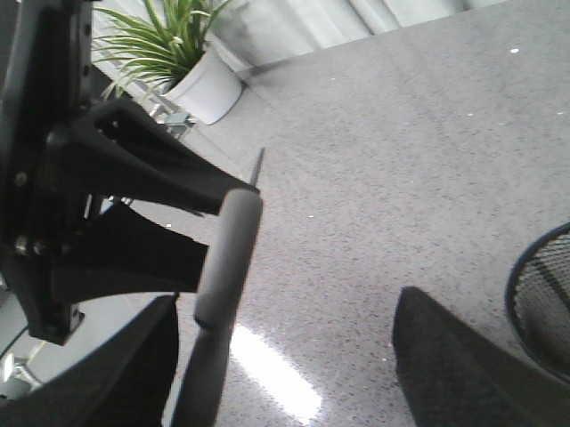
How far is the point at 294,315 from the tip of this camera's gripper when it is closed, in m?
0.373

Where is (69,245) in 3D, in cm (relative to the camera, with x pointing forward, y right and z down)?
(18.0, -9.0, 1.7)

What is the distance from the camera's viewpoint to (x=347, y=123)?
0.656m

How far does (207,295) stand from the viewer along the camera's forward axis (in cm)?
11.2

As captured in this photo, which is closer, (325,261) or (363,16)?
(325,261)

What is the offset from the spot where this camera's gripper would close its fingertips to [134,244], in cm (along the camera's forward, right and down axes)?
(7.2, -6.7, -1.4)

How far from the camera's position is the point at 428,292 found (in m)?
0.381

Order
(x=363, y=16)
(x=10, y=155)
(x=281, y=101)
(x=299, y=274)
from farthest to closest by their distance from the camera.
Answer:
(x=281, y=101) > (x=363, y=16) > (x=299, y=274) > (x=10, y=155)

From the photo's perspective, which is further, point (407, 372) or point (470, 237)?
point (470, 237)

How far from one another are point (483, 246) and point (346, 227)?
0.556ft

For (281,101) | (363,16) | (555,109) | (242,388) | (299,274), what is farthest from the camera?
(281,101)

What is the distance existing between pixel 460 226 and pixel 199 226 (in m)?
0.506

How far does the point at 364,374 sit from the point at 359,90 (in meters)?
0.459

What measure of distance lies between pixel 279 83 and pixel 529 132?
64.0cm

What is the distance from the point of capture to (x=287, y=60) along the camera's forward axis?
103.6cm

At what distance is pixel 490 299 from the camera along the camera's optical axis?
13.42 inches

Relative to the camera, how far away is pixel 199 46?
103.5cm

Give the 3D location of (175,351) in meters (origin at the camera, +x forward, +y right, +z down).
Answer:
(0.109, -0.028, 0.037)

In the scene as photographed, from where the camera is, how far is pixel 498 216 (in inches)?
14.98

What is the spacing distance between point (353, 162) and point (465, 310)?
0.279 meters

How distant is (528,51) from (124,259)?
1.599 feet

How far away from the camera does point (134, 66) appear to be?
1079mm

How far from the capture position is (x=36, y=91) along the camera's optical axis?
152 millimetres

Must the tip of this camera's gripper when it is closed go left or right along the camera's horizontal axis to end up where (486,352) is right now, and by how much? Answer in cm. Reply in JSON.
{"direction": "right", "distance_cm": 3.6}

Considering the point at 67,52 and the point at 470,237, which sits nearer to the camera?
the point at 67,52

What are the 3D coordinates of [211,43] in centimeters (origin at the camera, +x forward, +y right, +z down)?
(118.5, -20.8, -43.6)

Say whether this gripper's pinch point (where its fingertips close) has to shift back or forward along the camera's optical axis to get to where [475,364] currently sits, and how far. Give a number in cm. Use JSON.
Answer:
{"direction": "back", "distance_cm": 4.1}
